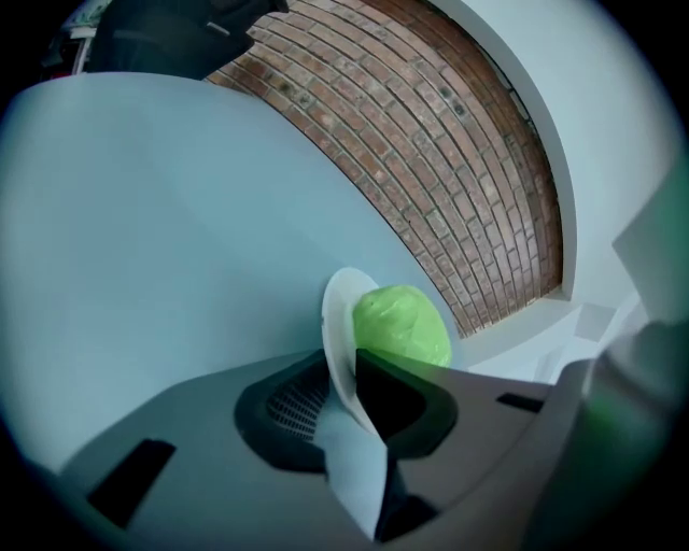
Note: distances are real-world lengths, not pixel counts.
The distance separating the point at (204, 311) and the point at (402, 214) is roughly 593 millimeters.
The Euclidean distance from the point at (366, 122) to the point at (280, 251) measures 529 millimeters.
From the lens, the point at (280, 251) is about 138 millimeters away.
The point at (331, 200) and the point at (383, 222) differ in depth, and the closer of them is the point at (331, 200).
The distance between the lens and the point at (204, 311) is 71 millimeters.
